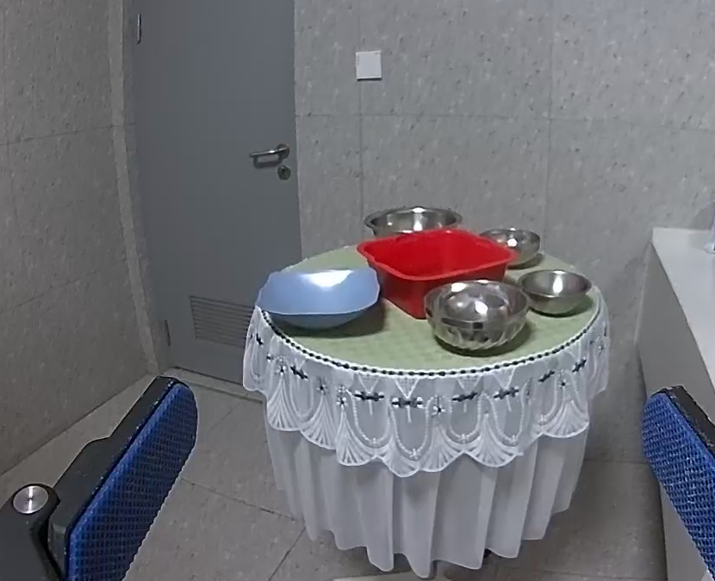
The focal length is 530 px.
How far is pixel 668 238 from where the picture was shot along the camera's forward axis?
140.9 cm

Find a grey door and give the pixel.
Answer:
(220, 114)

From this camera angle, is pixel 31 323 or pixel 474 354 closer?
pixel 474 354

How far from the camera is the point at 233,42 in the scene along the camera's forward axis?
184.6 centimetres

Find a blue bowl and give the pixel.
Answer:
(319, 296)

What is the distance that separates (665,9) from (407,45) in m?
0.823

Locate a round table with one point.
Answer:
(416,346)

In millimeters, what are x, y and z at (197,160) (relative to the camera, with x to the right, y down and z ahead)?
(-638, -498, 2081)

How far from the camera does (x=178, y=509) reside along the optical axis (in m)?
1.585

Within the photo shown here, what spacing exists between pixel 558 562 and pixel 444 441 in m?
0.910

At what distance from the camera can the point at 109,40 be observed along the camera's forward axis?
6.536 ft

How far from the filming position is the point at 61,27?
5.711 feet

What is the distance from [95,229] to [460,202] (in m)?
1.486

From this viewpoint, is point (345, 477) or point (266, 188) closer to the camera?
point (345, 477)

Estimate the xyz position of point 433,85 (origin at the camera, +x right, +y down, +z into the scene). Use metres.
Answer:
(0.233, -0.641, 1.641)

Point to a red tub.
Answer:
[433,264]

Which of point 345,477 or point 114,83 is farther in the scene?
point 114,83

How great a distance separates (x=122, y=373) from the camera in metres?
2.375

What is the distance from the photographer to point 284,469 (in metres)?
0.862

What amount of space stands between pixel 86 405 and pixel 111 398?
152 mm

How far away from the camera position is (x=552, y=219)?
5.459 ft
